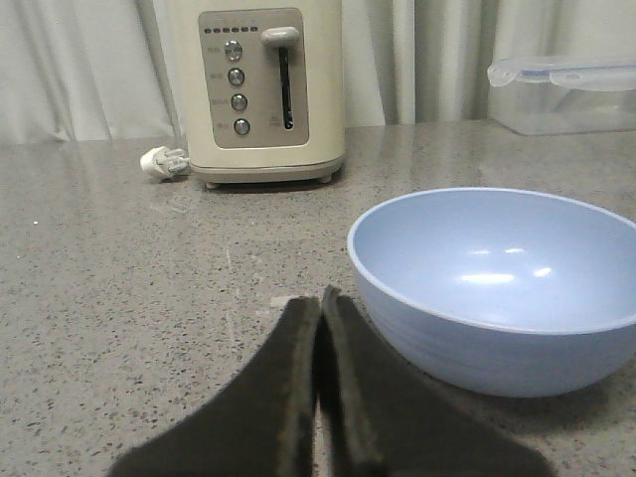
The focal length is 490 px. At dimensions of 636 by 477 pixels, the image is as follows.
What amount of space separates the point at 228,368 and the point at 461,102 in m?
0.567

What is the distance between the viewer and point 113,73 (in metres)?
0.643

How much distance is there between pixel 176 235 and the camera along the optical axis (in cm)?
37.3

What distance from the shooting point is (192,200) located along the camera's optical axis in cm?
44.1

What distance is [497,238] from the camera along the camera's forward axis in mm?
275

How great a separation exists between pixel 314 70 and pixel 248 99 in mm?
60

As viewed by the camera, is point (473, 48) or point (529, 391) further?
point (473, 48)

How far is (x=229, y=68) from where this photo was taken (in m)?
0.399

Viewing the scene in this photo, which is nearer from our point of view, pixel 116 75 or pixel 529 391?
pixel 529 391

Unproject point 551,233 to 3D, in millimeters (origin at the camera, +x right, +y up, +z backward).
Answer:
(123, -9, -261)

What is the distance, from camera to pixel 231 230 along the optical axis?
376 millimetres

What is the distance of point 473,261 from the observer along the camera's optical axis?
0.277m

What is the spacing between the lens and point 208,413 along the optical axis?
6.9 centimetres

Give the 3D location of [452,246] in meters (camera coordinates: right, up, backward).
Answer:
(0.076, -0.017, -0.279)

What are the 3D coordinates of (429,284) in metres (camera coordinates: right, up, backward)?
(0.062, -0.038, -0.271)

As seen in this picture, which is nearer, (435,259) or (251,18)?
(435,259)

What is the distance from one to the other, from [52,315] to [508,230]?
0.262 m

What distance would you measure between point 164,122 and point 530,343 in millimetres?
606

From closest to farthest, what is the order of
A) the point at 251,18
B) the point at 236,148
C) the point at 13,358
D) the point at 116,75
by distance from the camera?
the point at 13,358 → the point at 251,18 → the point at 236,148 → the point at 116,75

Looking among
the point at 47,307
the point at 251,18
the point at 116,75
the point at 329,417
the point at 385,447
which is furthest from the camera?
the point at 116,75

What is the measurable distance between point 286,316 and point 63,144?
0.664 metres

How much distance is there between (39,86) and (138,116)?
13.1 centimetres

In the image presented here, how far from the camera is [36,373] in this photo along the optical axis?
0.236 metres
